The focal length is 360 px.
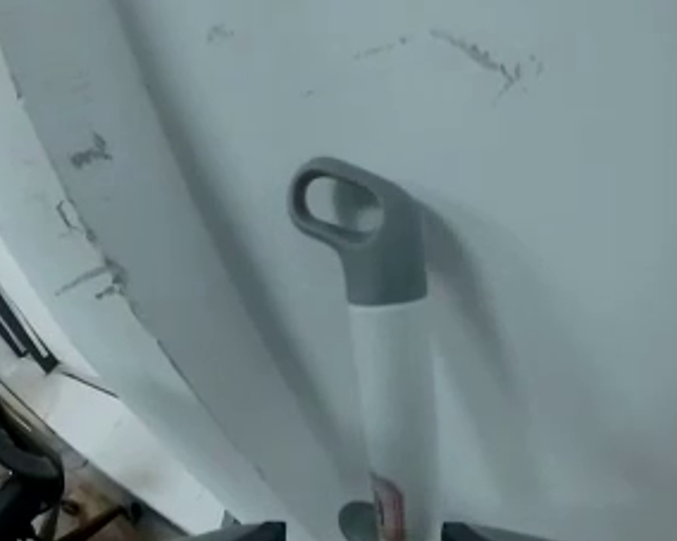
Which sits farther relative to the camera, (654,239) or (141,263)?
(141,263)

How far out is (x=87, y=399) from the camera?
159.4 cm

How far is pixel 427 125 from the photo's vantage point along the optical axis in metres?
0.08

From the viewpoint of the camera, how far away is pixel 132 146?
11.4 centimetres

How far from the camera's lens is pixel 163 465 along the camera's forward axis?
1.07m

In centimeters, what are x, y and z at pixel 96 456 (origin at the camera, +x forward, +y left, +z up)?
(121.8, 103.7, -73.2)

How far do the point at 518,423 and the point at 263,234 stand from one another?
0.372ft

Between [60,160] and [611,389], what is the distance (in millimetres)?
182

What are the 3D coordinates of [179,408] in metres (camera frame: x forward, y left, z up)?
(0.151, 0.075, -0.062)

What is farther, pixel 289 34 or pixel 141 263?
pixel 141 263

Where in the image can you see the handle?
[406, 539]

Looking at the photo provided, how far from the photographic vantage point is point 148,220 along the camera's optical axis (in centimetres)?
12.1

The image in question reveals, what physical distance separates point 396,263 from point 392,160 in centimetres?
2.7

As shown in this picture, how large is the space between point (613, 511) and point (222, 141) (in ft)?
0.69

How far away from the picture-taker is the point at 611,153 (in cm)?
6.5

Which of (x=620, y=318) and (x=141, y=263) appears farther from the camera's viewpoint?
(x=141, y=263)

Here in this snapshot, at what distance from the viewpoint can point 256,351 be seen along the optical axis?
0.16 metres

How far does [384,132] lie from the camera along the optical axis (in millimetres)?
89
